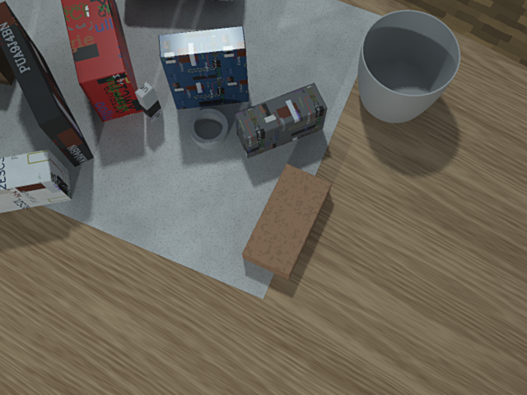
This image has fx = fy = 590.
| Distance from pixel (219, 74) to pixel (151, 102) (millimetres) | 73 |
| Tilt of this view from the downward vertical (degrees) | 18 |
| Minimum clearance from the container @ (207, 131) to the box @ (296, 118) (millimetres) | 8 |
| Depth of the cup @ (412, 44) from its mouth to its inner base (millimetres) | 72 |
